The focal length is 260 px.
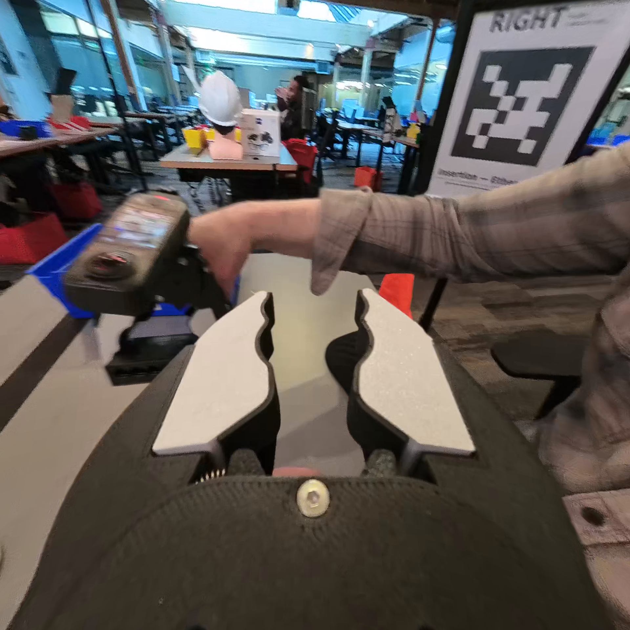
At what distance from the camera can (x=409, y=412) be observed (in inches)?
2.71

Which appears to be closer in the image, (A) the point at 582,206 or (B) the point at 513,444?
(B) the point at 513,444

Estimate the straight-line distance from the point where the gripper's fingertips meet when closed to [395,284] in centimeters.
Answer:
142.3

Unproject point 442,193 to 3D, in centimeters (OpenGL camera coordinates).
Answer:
(27.8, 26.6, -57.7)

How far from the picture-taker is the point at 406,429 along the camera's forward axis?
2.55 inches

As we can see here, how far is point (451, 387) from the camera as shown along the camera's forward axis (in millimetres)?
75

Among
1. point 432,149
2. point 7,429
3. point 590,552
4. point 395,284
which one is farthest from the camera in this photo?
point 395,284

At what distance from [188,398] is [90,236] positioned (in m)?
0.65

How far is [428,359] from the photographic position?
85 mm

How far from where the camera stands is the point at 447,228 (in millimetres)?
330

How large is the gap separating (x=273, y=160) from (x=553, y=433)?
174.6 centimetres

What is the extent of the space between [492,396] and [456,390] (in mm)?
1507

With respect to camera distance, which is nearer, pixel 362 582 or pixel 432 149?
pixel 362 582

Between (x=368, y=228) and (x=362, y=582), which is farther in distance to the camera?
(x=368, y=228)

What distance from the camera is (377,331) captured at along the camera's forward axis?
97 mm

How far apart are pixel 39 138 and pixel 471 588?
3397 mm

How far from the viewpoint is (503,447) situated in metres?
0.06

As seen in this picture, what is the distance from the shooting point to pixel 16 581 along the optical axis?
0.22m

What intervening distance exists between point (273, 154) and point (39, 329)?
1.69 meters

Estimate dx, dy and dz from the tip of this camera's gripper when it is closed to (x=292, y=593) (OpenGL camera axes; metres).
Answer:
(-0.004, -0.051, 0.104)

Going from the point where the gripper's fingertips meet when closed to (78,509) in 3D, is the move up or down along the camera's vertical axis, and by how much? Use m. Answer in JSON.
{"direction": "down", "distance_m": 0.048}

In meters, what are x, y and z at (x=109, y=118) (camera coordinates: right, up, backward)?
(-2.840, 2.708, -3.651)

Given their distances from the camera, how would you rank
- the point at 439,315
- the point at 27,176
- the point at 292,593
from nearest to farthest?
the point at 292,593
the point at 439,315
the point at 27,176

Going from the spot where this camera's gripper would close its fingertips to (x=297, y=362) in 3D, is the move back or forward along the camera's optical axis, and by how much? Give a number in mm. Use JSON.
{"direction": "forward", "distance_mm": 283}

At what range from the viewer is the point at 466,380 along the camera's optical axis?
0.255ft

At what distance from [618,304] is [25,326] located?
2.673ft

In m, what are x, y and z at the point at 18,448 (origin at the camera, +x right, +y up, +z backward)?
(-0.339, -0.153, -0.302)
